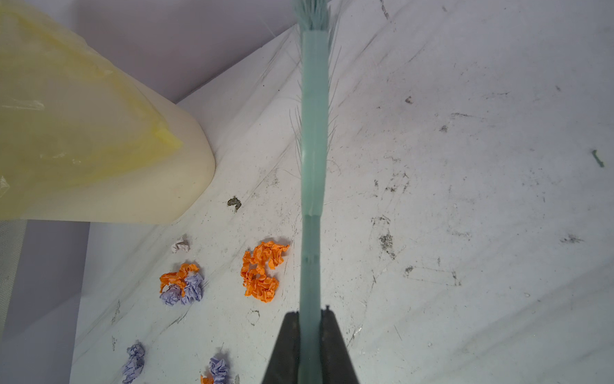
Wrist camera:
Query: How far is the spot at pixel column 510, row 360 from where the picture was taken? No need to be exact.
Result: That's 21 centimeters.
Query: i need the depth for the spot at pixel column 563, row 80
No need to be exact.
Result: 23 centimeters or so.
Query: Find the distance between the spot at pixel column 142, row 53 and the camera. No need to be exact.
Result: It's roughly 46 centimeters from the lens.
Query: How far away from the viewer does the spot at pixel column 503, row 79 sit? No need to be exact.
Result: 25 centimeters from the camera.
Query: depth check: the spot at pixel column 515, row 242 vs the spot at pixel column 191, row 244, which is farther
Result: That would be the spot at pixel column 191, row 244.
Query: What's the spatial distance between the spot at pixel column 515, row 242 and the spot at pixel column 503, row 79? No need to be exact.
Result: Approximately 16 centimeters.
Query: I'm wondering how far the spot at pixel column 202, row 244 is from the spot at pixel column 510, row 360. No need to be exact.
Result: approx 43 centimeters
